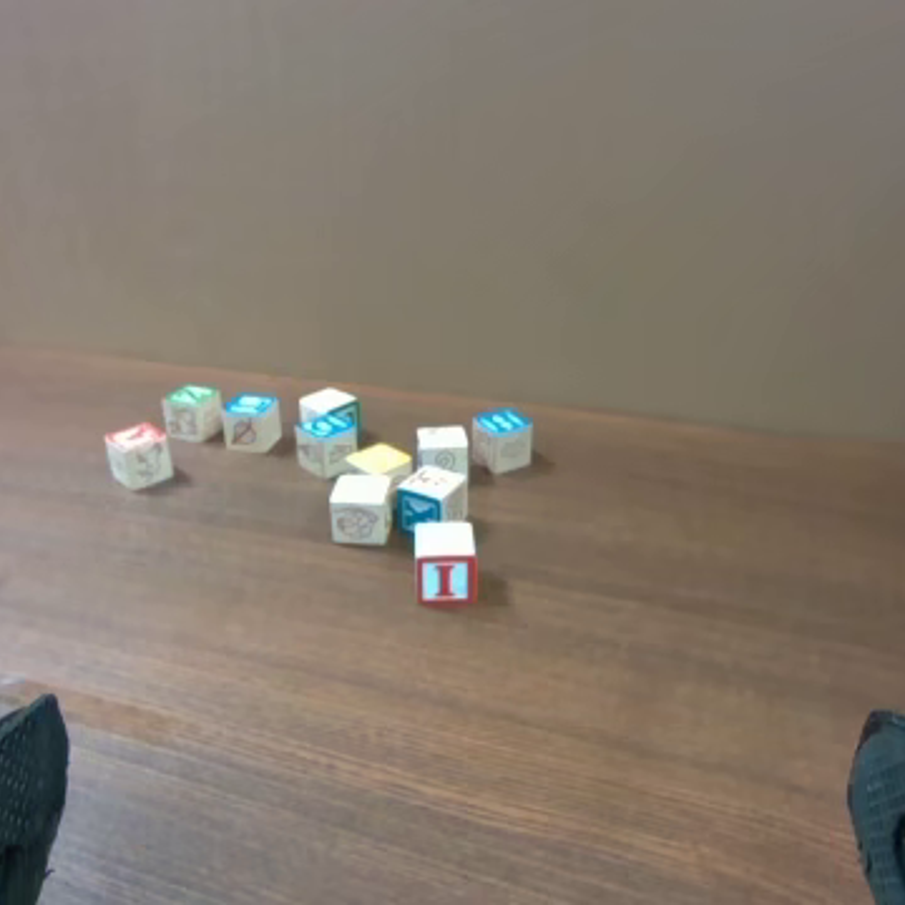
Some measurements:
How far should the jaws open to grab the pale apple-marked cube at [363, 491]?
That'd be about 35 millimeters.
how far away is the pale apple-marked cube at [363, 491] from the camera in this shot
The depth is 458 millimeters.
